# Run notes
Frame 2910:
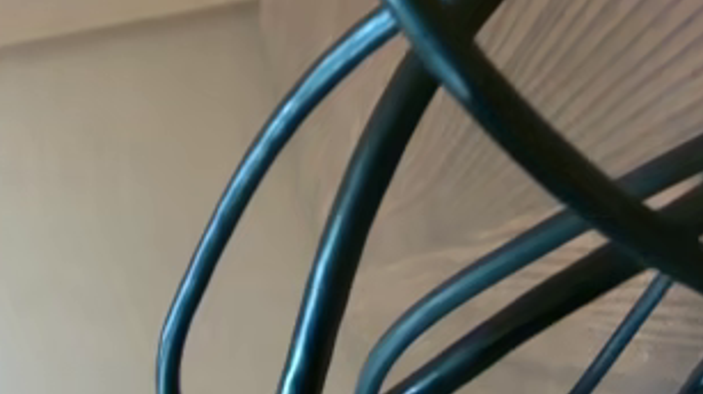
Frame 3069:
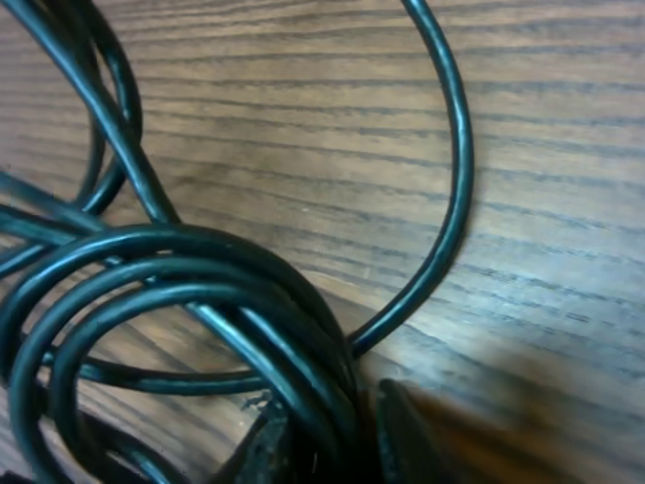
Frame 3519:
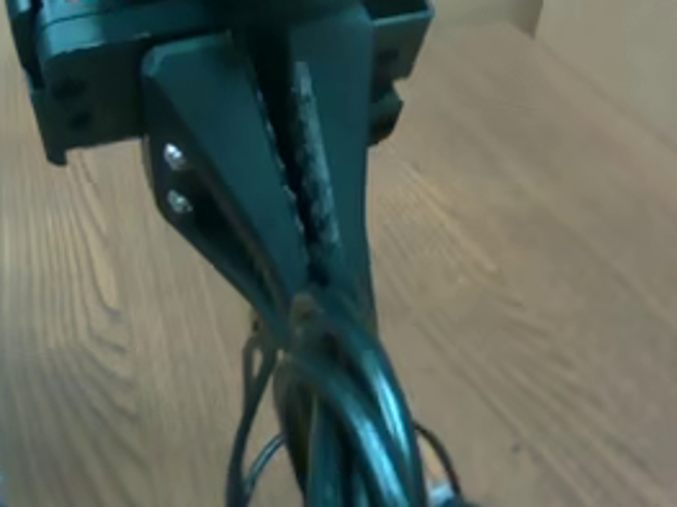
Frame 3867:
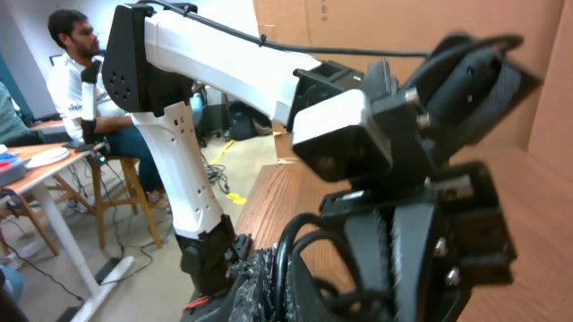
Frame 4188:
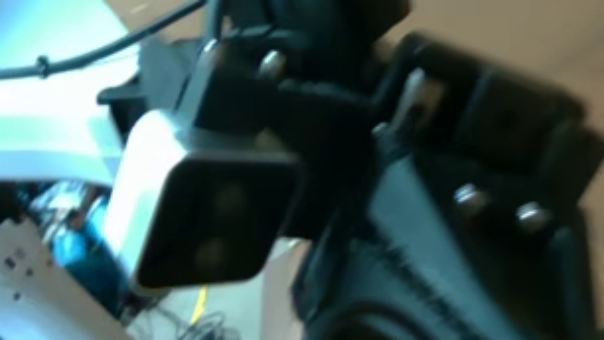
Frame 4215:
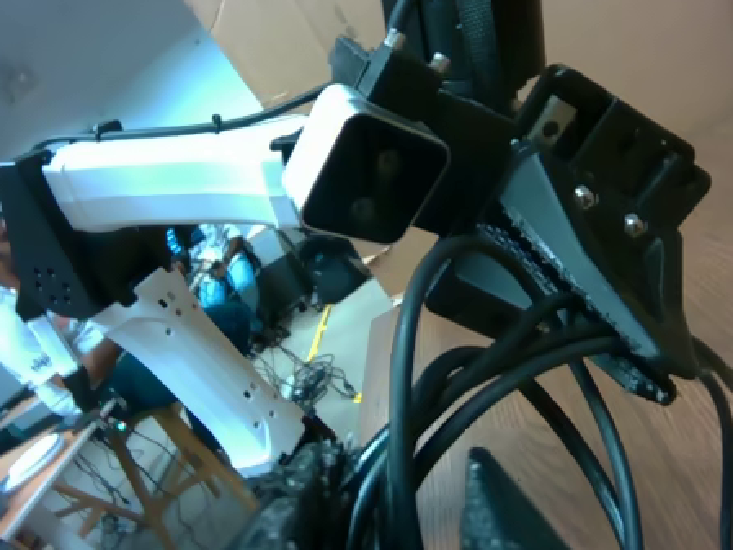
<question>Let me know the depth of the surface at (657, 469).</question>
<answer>The camera is 43.7 cm from the surface at (657, 469).</answer>
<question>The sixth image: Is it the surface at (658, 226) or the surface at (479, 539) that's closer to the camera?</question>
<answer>The surface at (479, 539) is closer to the camera.</answer>
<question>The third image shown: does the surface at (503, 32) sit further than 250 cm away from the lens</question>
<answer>no</answer>
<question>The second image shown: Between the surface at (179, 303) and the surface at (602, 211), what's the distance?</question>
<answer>That's roughly 9.3 cm.</answer>
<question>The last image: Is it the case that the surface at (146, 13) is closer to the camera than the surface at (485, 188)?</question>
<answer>no</answer>
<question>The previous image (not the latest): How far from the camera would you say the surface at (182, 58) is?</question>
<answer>Estimated at 16.9 cm.</answer>
